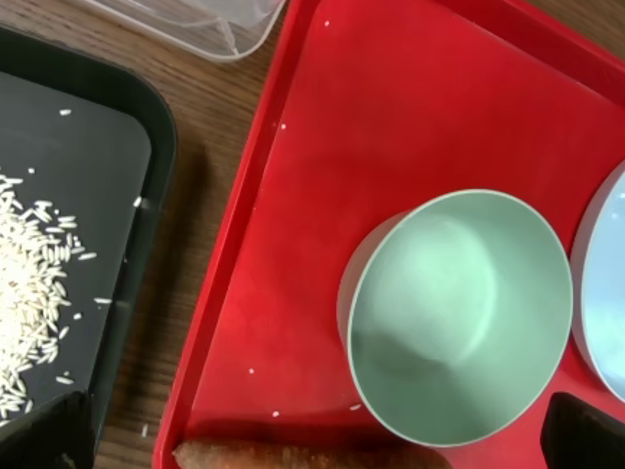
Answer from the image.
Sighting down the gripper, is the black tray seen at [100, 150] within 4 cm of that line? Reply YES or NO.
NO
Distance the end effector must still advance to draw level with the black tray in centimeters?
roughly 12.4 cm
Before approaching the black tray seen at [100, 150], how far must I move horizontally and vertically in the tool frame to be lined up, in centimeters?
9.3 cm to the left, 2.4 cm up
